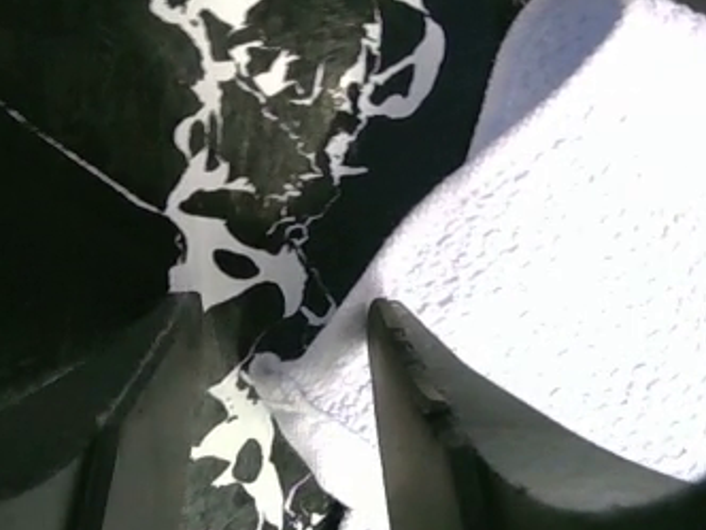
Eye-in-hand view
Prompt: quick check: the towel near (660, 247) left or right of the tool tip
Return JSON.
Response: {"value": "right"}

